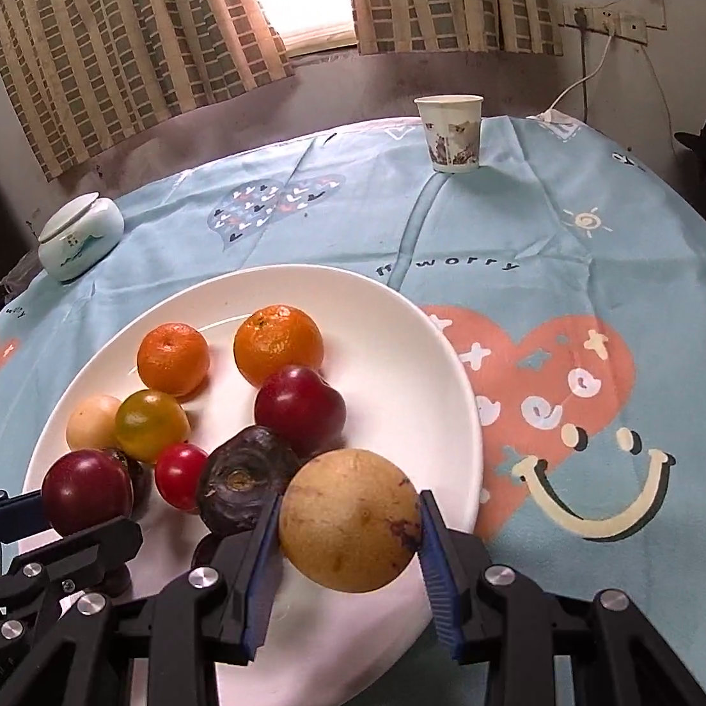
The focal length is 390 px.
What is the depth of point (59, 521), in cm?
11.3
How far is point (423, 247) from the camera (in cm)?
27.3
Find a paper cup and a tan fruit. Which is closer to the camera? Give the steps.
Paper cup: at (451, 119), depth ≈ 30.3 cm
Tan fruit: at (348, 515), depth ≈ 9.6 cm
Comparison: 9.6 < 30.3
Closer to the camera: tan fruit
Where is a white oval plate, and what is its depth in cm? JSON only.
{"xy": [412, 410], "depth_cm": 17.7}
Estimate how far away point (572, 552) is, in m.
0.135
